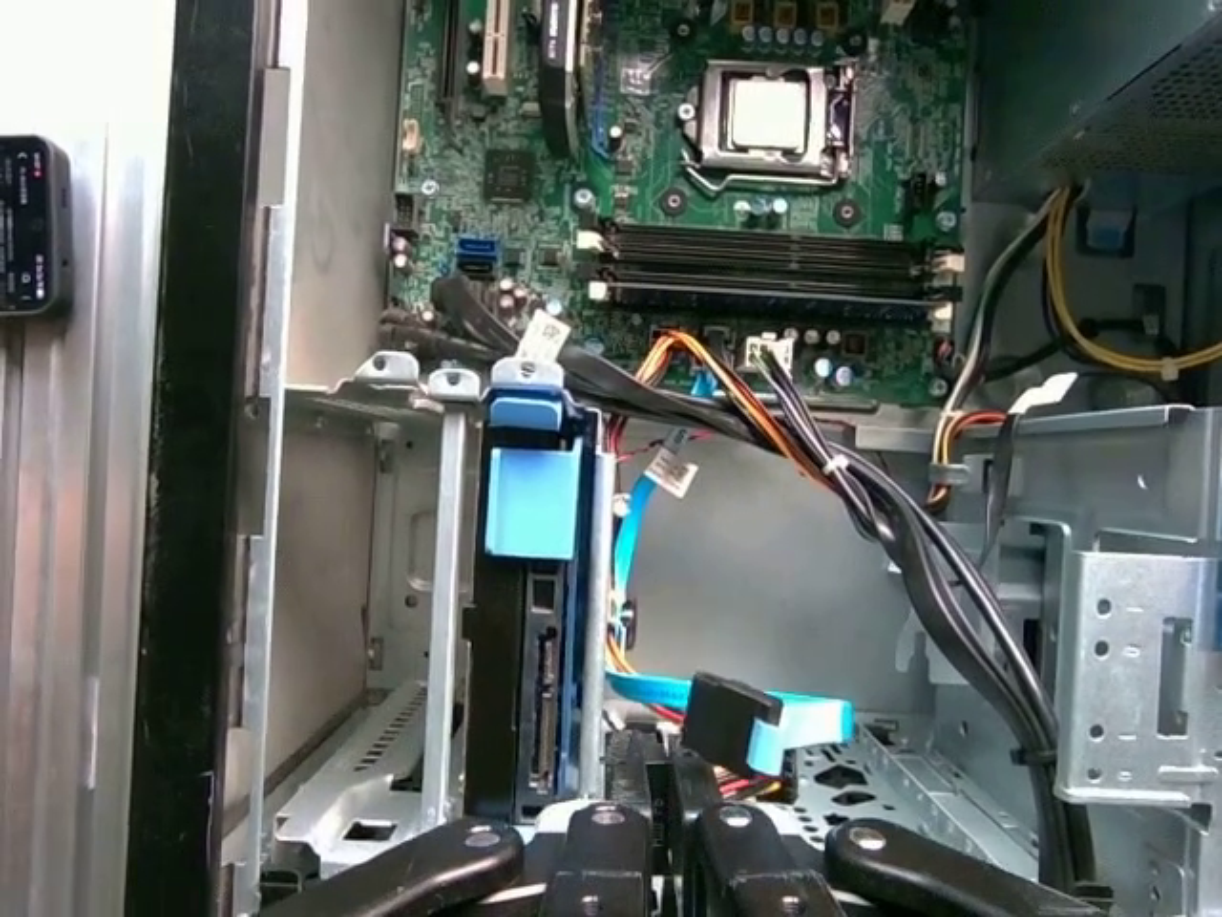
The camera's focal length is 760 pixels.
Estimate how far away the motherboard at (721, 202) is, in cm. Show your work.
Actual size ≈ 24.2 cm
Opposite edges: (396, 202), (959, 202)
Size in pixels = 959 - 396 = 563 px
Distance = focal length · actual size / size in pixels = 760 · 24.2 / 563 = 32.7 cm
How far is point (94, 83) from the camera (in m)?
0.338
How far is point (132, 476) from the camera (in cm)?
33.9
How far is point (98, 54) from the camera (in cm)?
33.8
